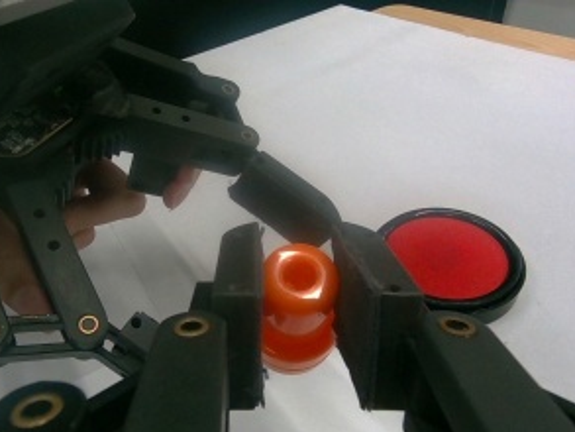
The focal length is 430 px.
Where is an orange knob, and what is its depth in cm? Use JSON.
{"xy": [299, 270], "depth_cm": 9.5}
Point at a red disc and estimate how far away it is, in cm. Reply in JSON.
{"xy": [450, 254], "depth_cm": 19.9}
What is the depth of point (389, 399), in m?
0.08
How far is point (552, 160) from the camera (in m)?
0.26
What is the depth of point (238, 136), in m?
0.14
